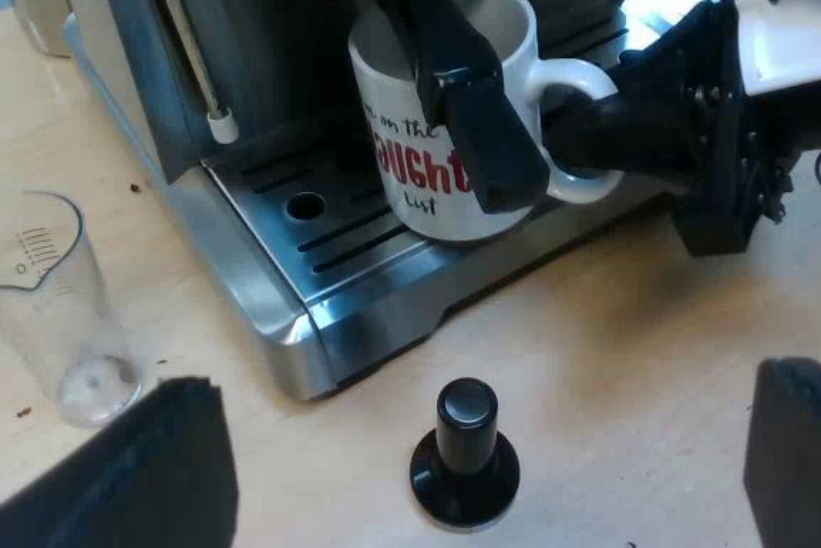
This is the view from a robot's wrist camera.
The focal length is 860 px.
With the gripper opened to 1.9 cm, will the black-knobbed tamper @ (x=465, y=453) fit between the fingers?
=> No.
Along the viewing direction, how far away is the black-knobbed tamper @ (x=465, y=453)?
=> 35.4 cm.
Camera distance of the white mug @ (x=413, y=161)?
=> 37.2 cm.
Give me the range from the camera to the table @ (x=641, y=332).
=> 45.2 cm.
